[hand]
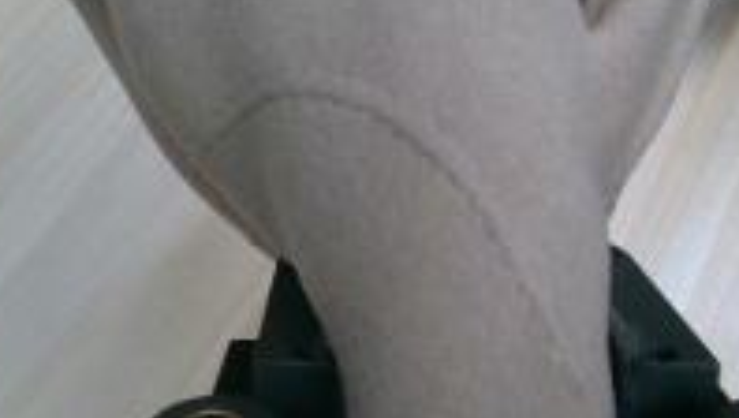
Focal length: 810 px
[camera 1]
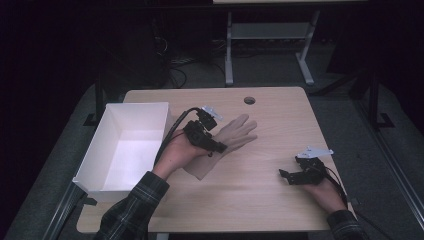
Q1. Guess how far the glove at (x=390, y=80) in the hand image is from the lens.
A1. 3.3 inches

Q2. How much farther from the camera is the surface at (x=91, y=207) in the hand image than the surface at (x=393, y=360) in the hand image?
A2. 6.5 inches

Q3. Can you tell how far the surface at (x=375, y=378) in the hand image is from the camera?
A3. 3.1 inches

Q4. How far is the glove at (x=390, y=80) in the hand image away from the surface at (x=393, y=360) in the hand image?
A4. 1.1 inches

